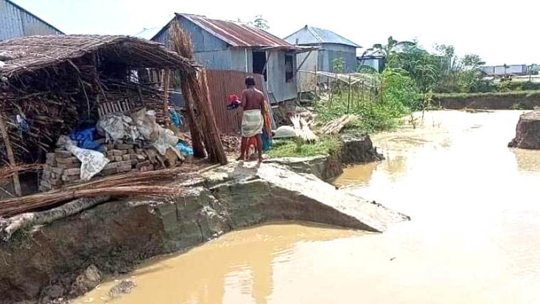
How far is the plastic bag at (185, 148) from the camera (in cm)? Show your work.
Opposite edges: (177, 142), (192, 154)
Actual span ≈ 34.3 cm
Span in pixels = √((192 - 177)² + (154 - 142)²) = 19 px
Focal length ≈ 480 px
Depth = focal length × actual span / span in pixels = 480 × 34.3 / 19 = 866.5 cm
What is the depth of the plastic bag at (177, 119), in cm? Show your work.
Opposite edges: (170, 109), (181, 127)
Actual span ≈ 44.1 cm
Span in pixels = √((181 - 170)² + (127 - 109)²) = 21 px
Depth = focal length × actual span / span in pixels = 480 × 44.1 / 21 = 1008.0 cm
